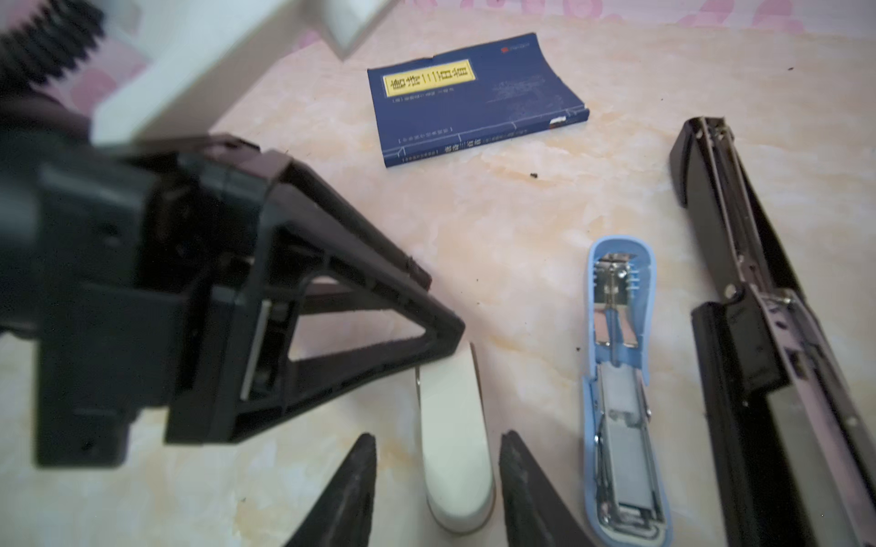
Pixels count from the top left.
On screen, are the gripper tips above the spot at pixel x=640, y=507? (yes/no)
yes
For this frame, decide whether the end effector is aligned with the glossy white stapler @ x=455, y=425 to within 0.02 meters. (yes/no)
yes
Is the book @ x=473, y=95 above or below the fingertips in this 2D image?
above
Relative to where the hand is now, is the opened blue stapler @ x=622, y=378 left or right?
right
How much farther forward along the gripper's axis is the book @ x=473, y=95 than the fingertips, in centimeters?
roughly 27.8 centimeters
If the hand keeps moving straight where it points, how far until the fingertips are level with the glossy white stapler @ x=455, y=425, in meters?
roughly 0.011 meters
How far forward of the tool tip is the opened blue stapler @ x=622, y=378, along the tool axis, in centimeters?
roughly 3.4 centimeters
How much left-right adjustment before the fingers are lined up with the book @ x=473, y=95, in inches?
right by 1.6 inches
